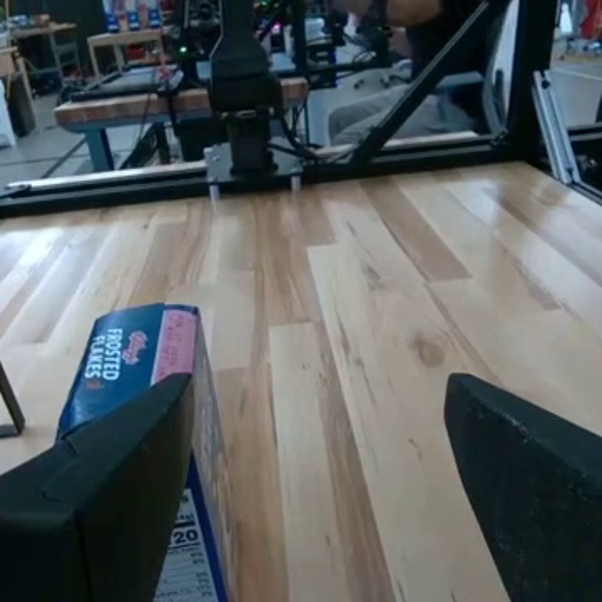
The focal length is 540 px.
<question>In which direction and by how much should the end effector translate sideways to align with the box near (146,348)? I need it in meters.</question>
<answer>Roughly 0.054 meters to the left for the box near (146,348).</answer>
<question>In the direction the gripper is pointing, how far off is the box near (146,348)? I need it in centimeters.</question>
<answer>Roughly 6.6 centimeters.</answer>
